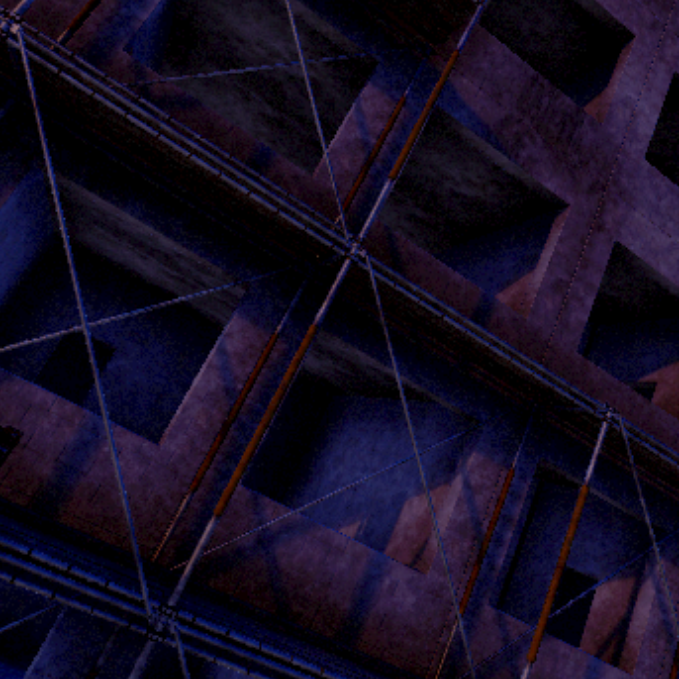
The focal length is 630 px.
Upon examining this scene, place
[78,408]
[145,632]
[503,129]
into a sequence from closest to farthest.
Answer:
[145,632] → [78,408] → [503,129]

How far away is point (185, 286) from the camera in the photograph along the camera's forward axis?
42.0 feet

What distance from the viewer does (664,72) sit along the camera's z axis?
37.3ft

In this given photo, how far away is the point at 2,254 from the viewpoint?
10.8 meters

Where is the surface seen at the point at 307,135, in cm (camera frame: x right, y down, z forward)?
(-67, -443, 1323)

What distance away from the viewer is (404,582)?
29.2ft

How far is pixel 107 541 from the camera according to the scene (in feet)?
25.0

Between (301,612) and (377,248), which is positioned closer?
(301,612)

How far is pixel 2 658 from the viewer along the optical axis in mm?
13850

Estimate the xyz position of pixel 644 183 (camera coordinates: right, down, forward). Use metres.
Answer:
(5.57, -2.88, 10.97)

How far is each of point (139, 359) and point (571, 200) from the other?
34.2 ft

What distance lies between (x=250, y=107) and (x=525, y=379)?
27.8ft

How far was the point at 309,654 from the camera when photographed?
7281 millimetres

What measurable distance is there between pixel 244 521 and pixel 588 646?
7.20 metres

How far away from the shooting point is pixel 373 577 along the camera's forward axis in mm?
8729

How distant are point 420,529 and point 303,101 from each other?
8082mm

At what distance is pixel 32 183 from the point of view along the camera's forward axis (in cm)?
966

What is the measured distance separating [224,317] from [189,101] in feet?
21.2

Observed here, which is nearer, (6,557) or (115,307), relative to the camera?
(6,557)

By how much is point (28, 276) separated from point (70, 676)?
9.46 meters

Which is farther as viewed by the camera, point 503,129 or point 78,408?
point 503,129

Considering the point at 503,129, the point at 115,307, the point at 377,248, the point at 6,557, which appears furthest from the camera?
the point at 115,307

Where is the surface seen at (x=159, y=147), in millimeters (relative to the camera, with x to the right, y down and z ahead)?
(-2002, -2177, 6988)
